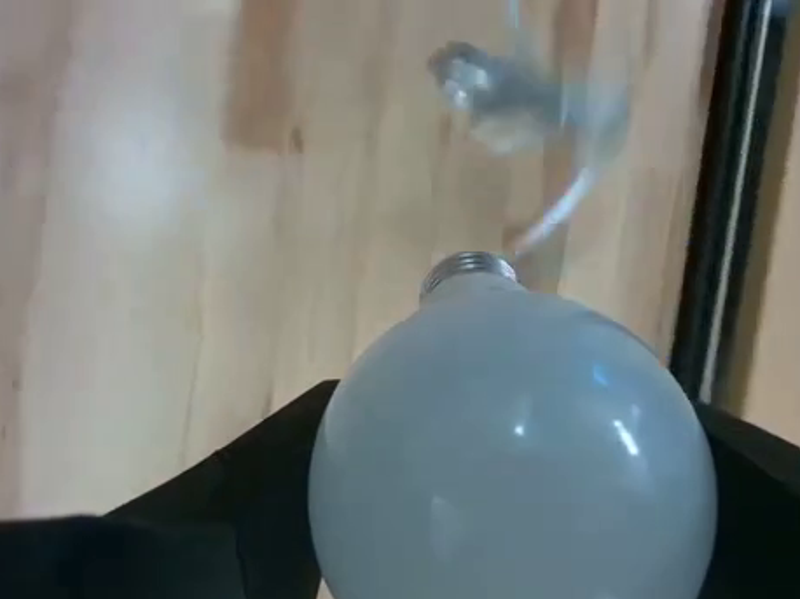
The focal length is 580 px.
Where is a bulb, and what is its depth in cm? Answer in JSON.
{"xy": [512, 482], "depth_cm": 7.0}
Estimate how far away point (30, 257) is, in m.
0.318
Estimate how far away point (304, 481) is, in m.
0.079
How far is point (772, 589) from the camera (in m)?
0.070
